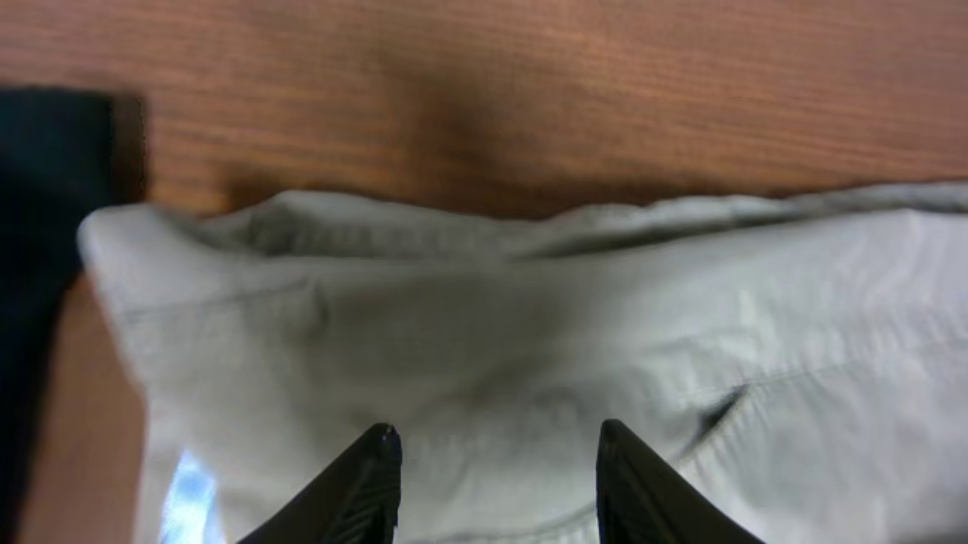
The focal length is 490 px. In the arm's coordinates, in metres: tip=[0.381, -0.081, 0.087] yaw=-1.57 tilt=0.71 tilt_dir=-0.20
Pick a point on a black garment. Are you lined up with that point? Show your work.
Black garment: pixel (55, 123)
Where the gripper would land if lowered vertically: (443, 419)
Gap right in the image ≈ -0.133 m
Gap up in the image ≈ 0.094 m
Image right, in the arm's axes = (cos(yaw), sin(yaw)) = (cos(-1.57), sin(-1.57)) = (0.001, -1.000)
Image up, in the arm's axes = (-sin(yaw), cos(yaw)) = (1.000, 0.001)
Move = gap right × image right + gap up × image up = -0.133 × (0.001, -1.000) + 0.094 × (1.000, 0.001) = (0.094, 0.133) m
New position = tip + move = (0.381, -0.081) + (0.094, 0.133) = (0.475, 0.052) m
Length of the move = √(0.094² + 0.133²) = 0.163 m
Lined up (within 0.02 m)? 0.163 ≥ 0.02, so no
